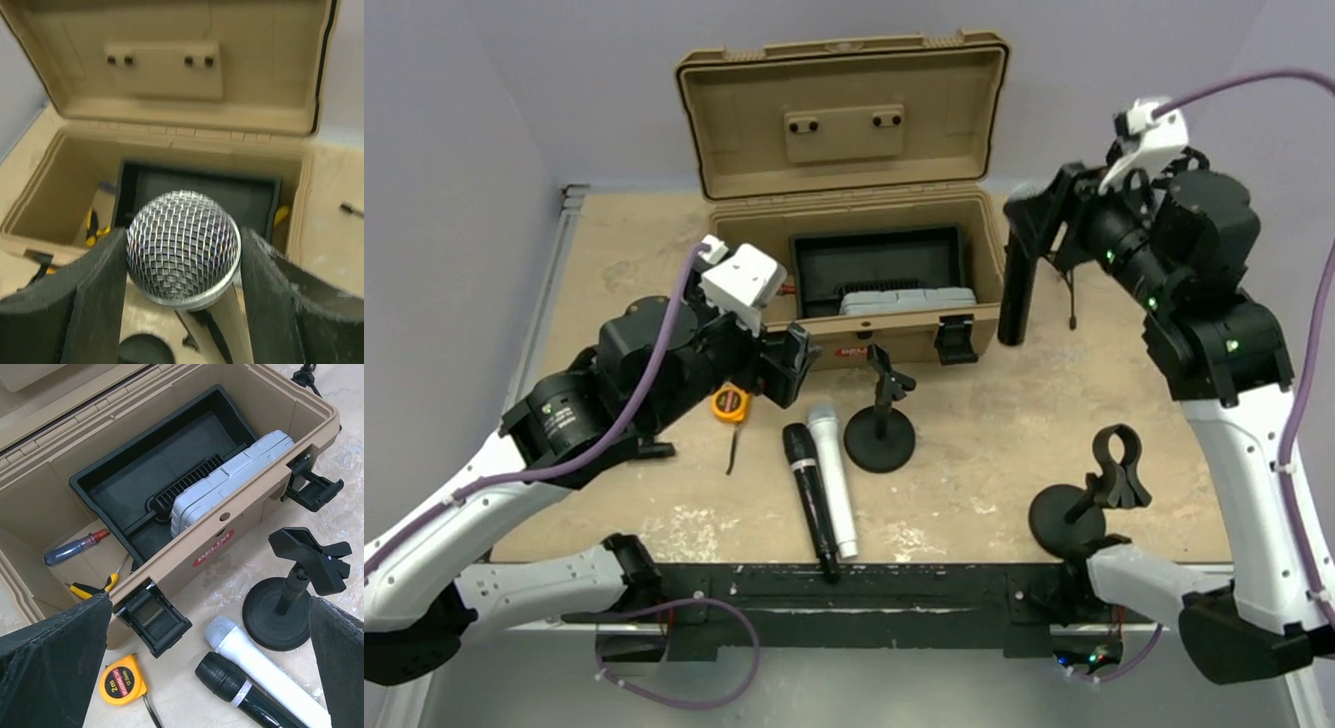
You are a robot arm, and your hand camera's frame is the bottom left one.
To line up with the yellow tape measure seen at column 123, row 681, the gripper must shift left.
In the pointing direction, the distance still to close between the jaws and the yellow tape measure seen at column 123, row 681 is 7.6 cm.
